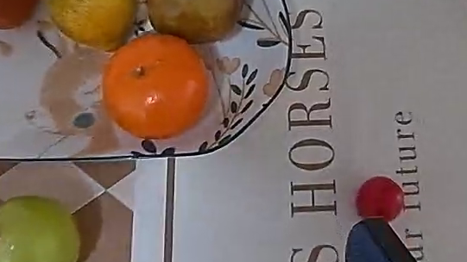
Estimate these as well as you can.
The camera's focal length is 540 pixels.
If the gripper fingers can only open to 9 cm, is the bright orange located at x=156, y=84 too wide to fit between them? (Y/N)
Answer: N
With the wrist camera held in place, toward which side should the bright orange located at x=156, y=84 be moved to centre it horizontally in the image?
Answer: right
